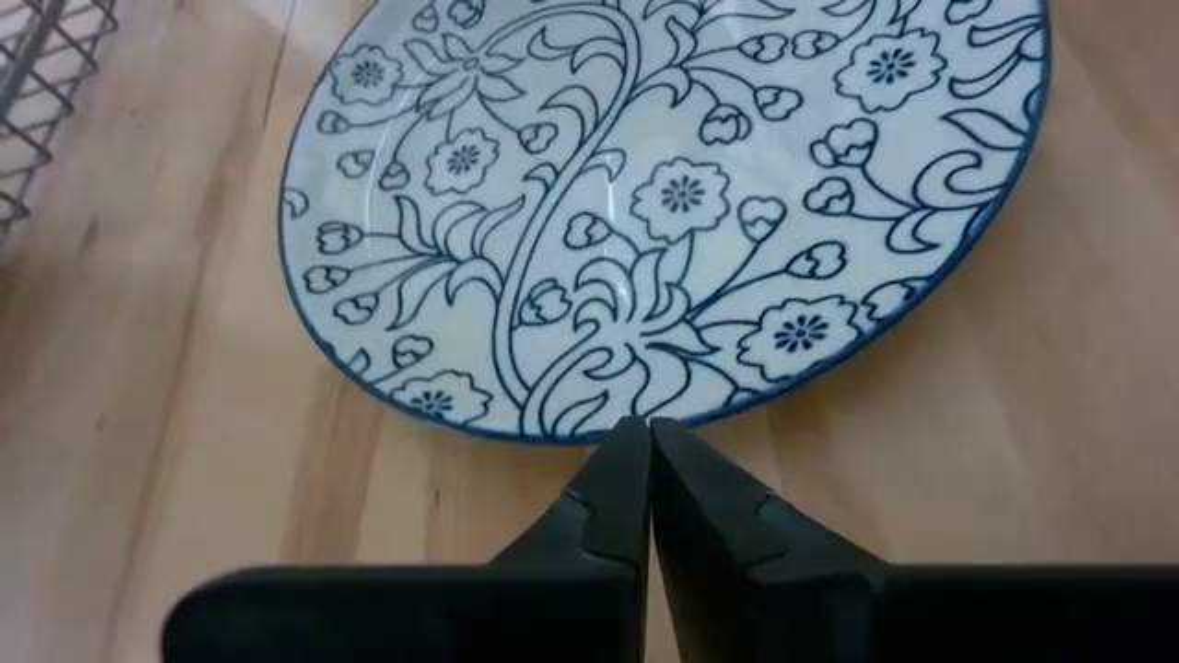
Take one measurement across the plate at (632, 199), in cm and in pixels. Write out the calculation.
True size ≈ 19.0 cm
Edge pixels: (280, 221), (990, 221)
Apparent size = 990 − 280 = 710 px
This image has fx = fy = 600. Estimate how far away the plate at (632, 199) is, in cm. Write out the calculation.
Distance from the camera = focal length × true size ÷ apparent size = 600 × 19.0 ÷ 710 = 16.1 cm
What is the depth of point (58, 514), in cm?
18.8
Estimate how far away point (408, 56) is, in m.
0.208
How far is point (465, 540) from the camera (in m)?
0.144
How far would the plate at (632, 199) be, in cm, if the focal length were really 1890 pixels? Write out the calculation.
Distance from the camera = focal length × true size ÷ apparent size = 1890 × 19.0 ÷ 710 = 50.6 cm
